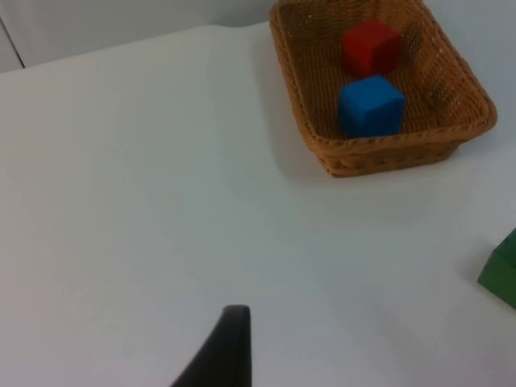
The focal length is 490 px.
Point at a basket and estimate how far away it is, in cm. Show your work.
Location: (388, 155)
Endpoints: (288, 94), (465, 62)
Apparent size = √((465 - 288)² + (94 - 62)²) = 180 px
Real size ≈ 19.9 cm
Distance = focal length · real size / apparent size = 490 · 19.9 / 180 = 54.2 cm
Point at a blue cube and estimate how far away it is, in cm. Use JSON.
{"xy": [371, 106], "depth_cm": 50.7}
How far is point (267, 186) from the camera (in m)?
0.528
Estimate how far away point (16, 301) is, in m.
0.450
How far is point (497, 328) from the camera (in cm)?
41.4
